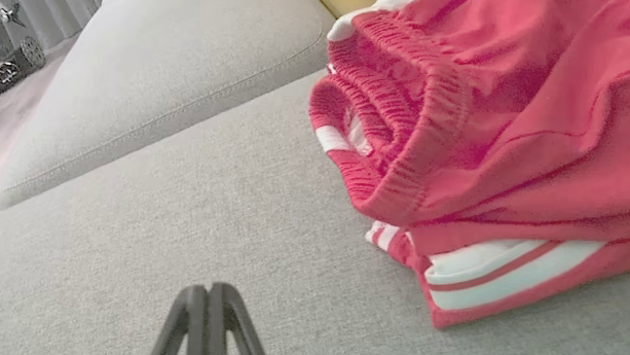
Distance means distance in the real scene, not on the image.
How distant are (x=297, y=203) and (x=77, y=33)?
12.427ft

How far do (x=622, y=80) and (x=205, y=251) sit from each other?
20.6 centimetres

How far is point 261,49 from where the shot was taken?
26.92 inches

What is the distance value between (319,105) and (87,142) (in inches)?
19.18

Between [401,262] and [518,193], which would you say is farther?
[401,262]

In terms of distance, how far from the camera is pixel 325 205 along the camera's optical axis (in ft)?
0.97

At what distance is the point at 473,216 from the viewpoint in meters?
0.21

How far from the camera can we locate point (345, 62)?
269 millimetres

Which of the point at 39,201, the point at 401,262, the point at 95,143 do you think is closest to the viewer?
the point at 401,262

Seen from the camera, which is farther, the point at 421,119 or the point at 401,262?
the point at 401,262

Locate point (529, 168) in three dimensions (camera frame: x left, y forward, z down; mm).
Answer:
(-77, 208, -2)

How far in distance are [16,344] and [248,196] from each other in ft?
0.58

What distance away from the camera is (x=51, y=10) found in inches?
136.40

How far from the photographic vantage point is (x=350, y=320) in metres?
0.23

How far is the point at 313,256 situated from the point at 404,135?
7.7cm

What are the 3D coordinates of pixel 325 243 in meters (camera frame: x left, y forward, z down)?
(-0.005, 0.272, 0.035)

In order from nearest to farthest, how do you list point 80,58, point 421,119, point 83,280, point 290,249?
point 421,119 → point 290,249 → point 83,280 → point 80,58

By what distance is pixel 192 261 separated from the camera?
11.52 inches

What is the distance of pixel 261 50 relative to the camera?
2.243ft

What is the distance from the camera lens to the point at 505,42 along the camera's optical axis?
0.23 m

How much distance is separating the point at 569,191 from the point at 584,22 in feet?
0.32

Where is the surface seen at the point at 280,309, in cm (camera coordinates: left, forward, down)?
(1.6, 24.5, 6.4)

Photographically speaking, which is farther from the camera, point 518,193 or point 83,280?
point 83,280
